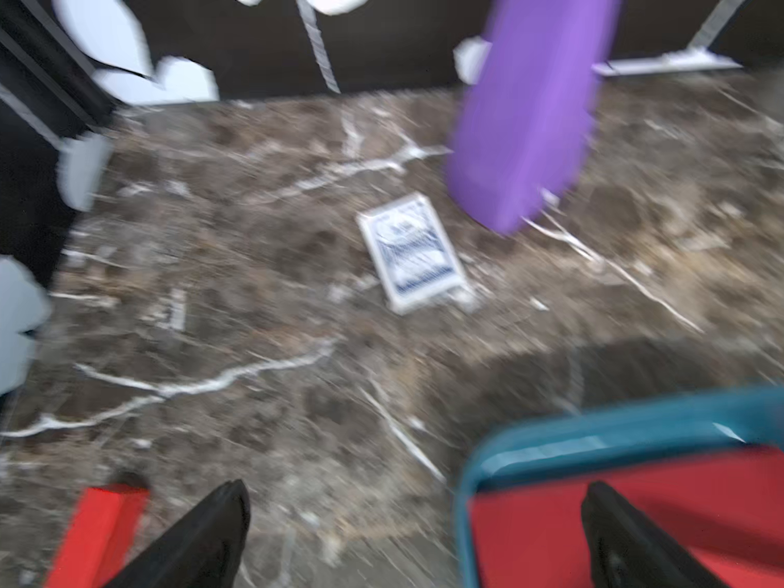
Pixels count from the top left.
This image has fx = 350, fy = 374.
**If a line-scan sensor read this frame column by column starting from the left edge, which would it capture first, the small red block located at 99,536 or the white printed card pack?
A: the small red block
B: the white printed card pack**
A

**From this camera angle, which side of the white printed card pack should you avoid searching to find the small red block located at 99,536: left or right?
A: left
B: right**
B

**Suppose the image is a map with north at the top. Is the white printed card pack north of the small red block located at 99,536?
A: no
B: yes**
B

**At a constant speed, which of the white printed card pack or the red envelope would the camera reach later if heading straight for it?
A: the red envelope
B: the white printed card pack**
B

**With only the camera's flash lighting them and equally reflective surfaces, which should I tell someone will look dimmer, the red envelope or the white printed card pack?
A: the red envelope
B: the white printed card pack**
B

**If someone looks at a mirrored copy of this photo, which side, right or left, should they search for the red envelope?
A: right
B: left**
B

